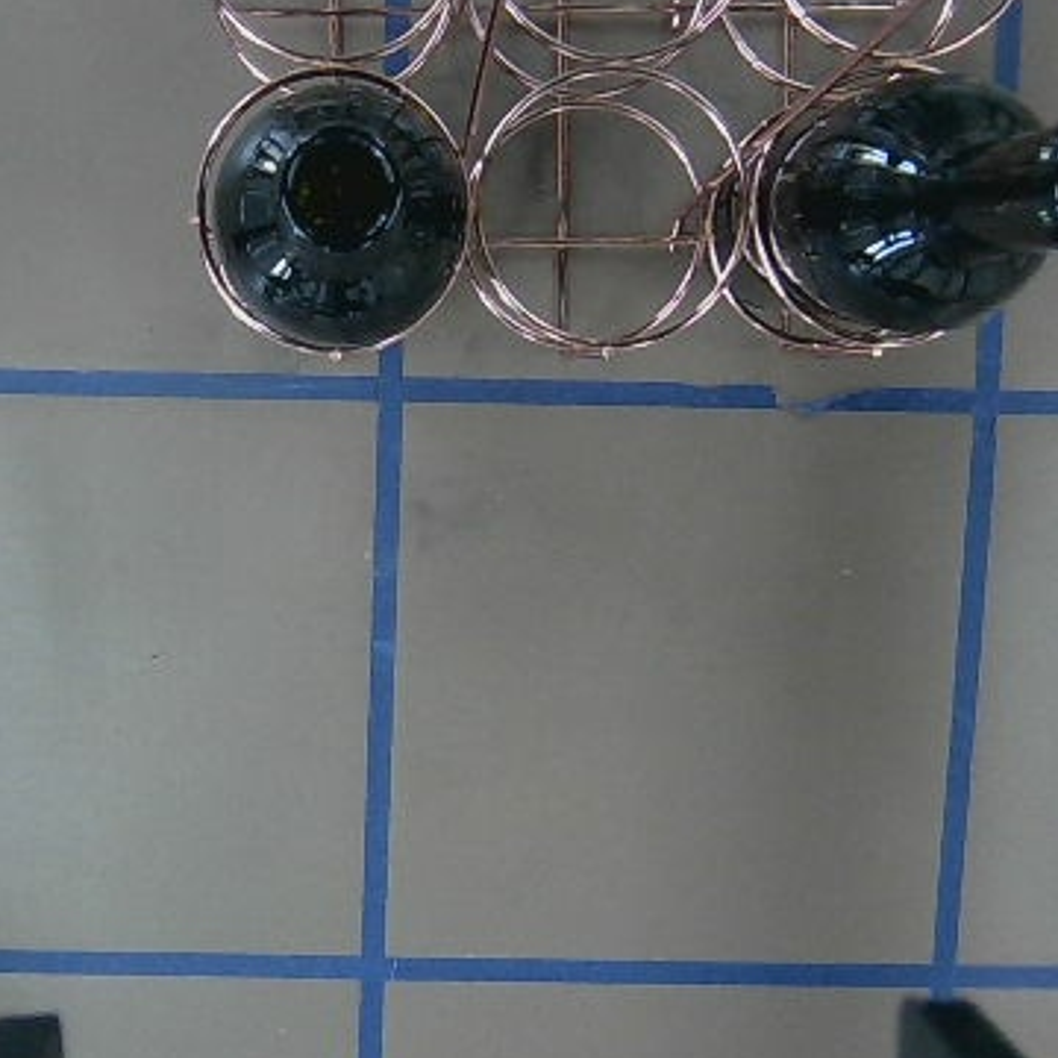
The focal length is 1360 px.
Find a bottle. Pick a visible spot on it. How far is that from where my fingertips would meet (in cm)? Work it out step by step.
Where the fingertips would meet: at (473, 1036), depth: about 16.0 cm
Bottle: at (915, 198), depth: about 35.2 cm
Ahead = object depth - fingertip depth = 35.2 - 16.0 = 19.2 cm
Right of the fingertips: about 12.7 cm
Down from the fingertips: about -14.5 cm
Distance = sqrt(ahead^2 + right^2 + down^2) = sqrt(19.2^2 + 12.7^2 + (-14.5)^2) = 27.2 cm
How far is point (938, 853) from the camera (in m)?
0.560
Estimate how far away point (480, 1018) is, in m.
0.565
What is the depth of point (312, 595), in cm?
54.6
